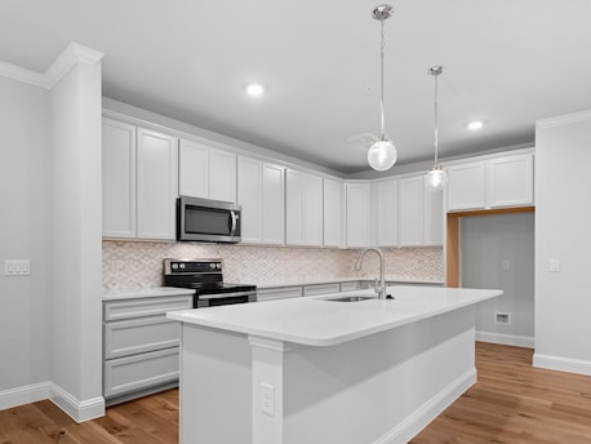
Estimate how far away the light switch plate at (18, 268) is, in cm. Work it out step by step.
Edges: (3, 267), (30, 267)
Actual size ≈ 20.4 cm
Size in pixels = 30 - 3 = 27 px
Focal length ≈ 390 px
Depth = focal length · actual size / size in pixels = 390 · 20.4 / 27 = 294.7 cm
